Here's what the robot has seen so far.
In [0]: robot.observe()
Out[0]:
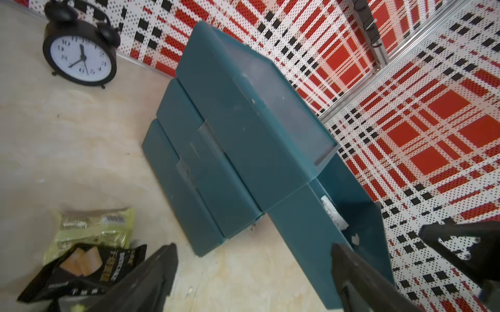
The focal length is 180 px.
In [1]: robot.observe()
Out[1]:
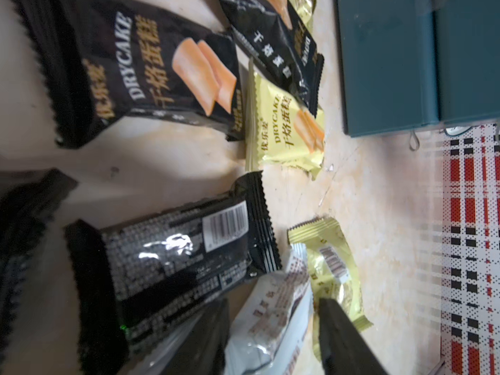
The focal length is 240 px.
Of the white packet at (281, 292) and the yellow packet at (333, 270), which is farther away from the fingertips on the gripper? the yellow packet
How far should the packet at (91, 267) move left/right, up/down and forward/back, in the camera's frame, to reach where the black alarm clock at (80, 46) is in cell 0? left 10.7 cm; up 26.6 cm; forward 9.9 cm
